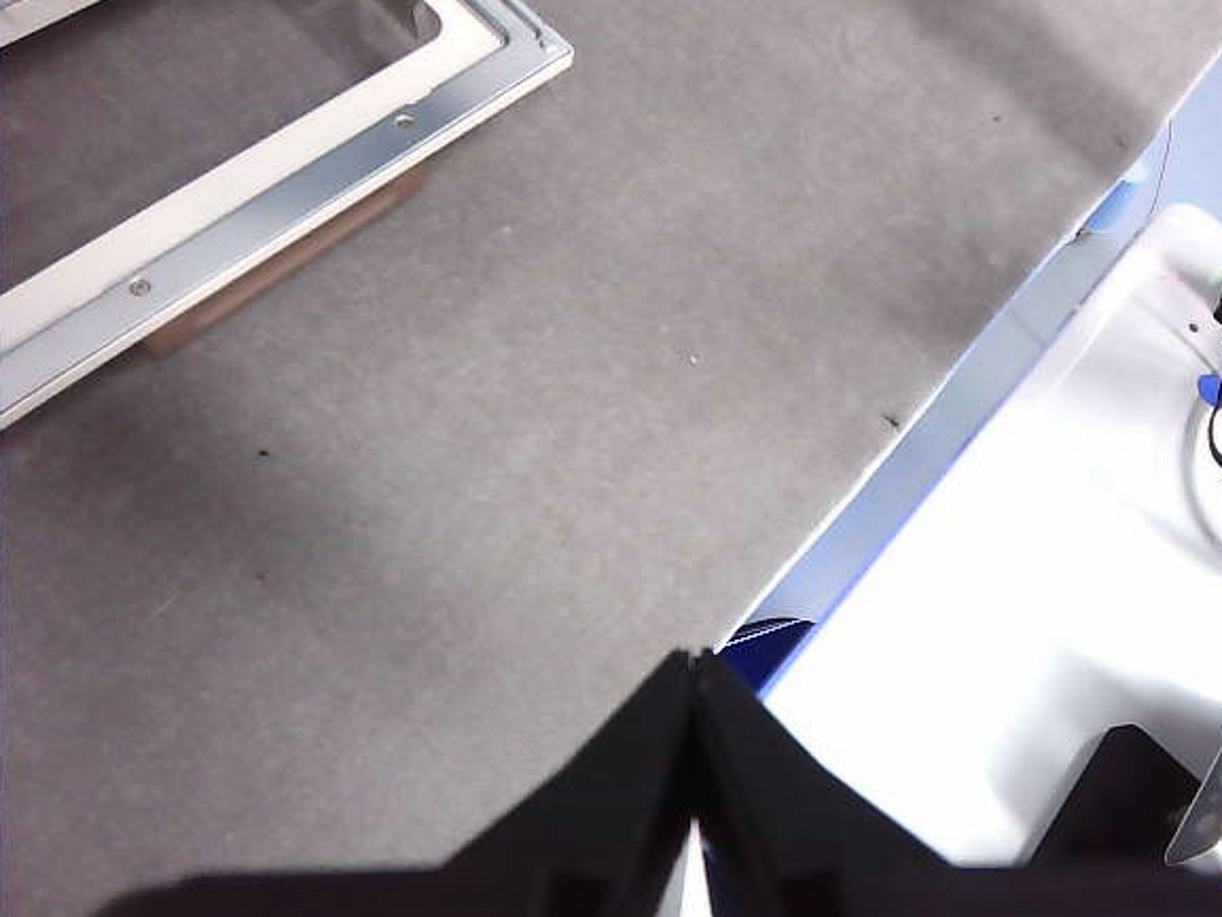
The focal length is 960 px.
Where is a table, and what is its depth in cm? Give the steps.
Position in the image: (530, 401)
Endpoints: (394, 212), (748, 602)
Span in the image = √((748 − 394)² + (602 − 212)²) = 527 px
Real span ≈ 23.3 cm
Depth = focal length × real span ÷ span in the image = 960 × 23.3 ÷ 527 = 42.4 cm
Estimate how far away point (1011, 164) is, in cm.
53.4
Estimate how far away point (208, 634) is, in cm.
35.3
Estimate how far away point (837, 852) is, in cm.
8.0
